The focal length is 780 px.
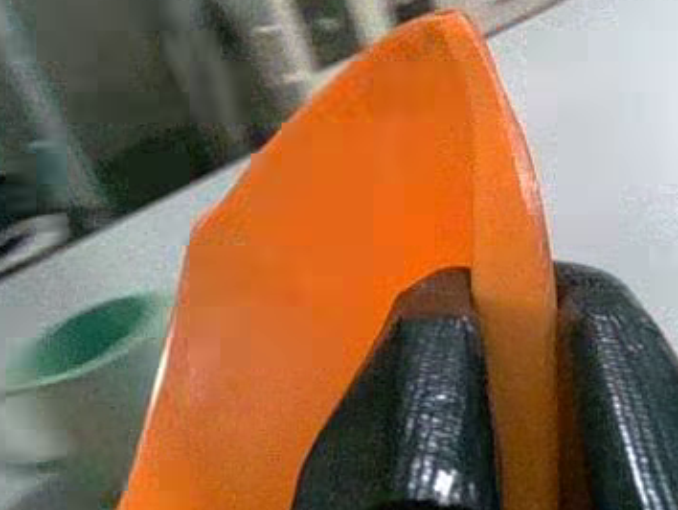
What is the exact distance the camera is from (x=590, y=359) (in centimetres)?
6.6

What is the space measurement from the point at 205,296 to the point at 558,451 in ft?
0.549

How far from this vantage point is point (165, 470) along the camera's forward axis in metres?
0.222

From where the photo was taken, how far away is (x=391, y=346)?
72 mm

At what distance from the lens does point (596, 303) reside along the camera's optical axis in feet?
0.240

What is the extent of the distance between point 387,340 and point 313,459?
13 millimetres

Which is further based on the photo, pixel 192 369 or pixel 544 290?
pixel 192 369

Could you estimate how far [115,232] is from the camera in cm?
87.5

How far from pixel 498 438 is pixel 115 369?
1.162ft

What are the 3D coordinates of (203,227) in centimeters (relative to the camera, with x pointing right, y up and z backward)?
(-3.6, 0.8, -21.8)

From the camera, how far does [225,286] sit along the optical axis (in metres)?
0.220

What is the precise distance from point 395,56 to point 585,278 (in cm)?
7.1

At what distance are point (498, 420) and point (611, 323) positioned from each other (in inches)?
0.55

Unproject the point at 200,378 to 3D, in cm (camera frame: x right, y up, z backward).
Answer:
(-3.8, -3.4, -22.5)

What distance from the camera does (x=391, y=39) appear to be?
137mm

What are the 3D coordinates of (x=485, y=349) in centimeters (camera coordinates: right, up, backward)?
(1.4, -0.9, -7.3)

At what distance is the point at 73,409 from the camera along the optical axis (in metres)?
0.399

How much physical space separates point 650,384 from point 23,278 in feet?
2.815

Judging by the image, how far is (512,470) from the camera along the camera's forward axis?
0.216ft
